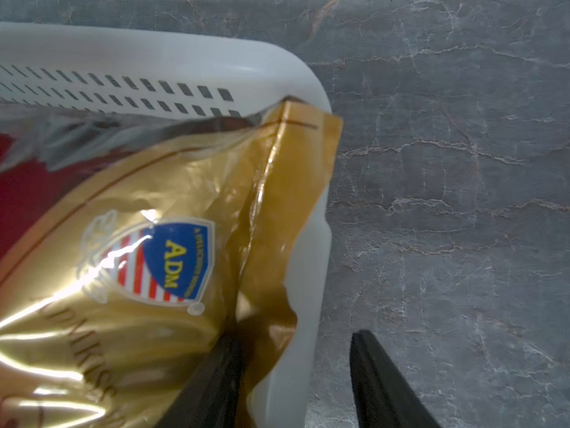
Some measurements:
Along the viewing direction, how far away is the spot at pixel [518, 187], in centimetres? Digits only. 16.8
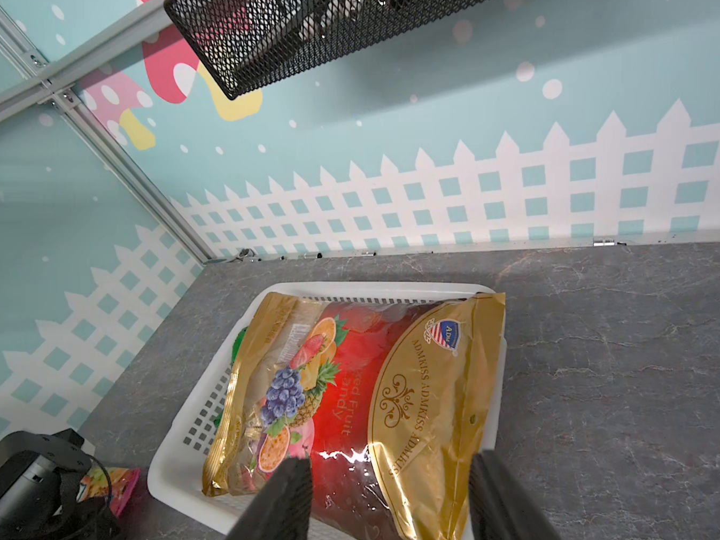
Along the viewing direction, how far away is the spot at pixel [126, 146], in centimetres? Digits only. 78.2
